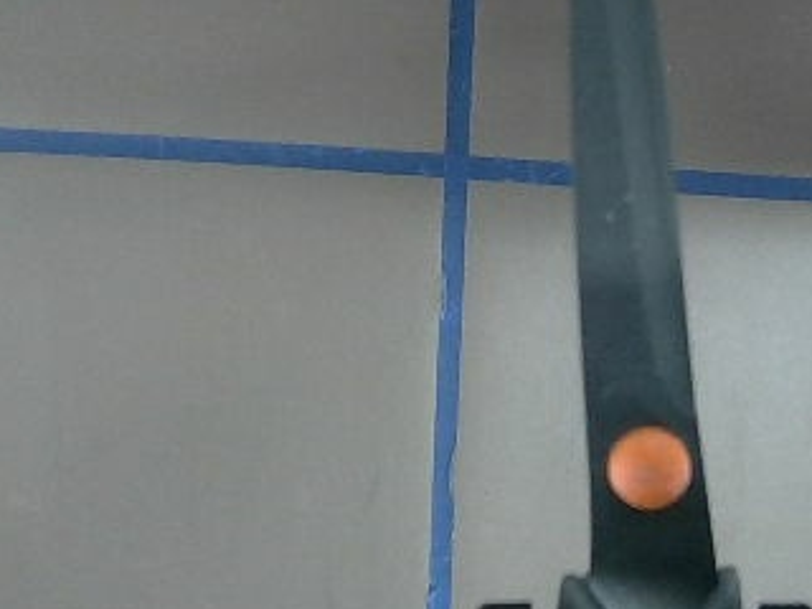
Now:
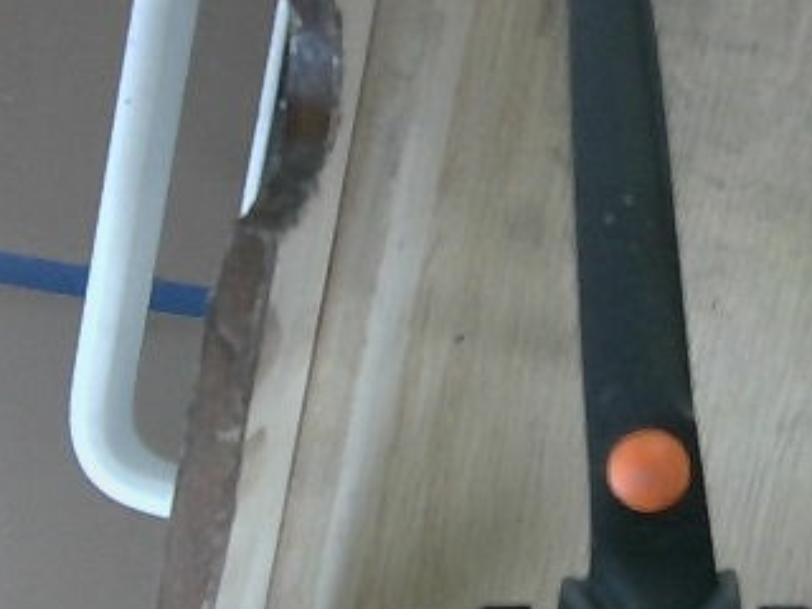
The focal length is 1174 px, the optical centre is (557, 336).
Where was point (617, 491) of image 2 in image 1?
moved
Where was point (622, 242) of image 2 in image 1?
moved
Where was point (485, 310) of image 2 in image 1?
out of view
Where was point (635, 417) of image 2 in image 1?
moved
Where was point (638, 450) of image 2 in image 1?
moved
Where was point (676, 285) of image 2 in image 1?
moved
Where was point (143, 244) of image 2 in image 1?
out of view
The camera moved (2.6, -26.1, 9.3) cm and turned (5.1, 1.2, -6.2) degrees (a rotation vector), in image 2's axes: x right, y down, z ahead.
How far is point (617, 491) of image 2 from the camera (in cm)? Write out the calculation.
Match in image 1: it moved, so can't triangulate
Estimated depth ≈ 14.3 cm
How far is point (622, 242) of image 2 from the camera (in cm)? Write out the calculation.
Match in image 1: it moved, so can't triangulate
Estimated depth ≈ 14.9 cm
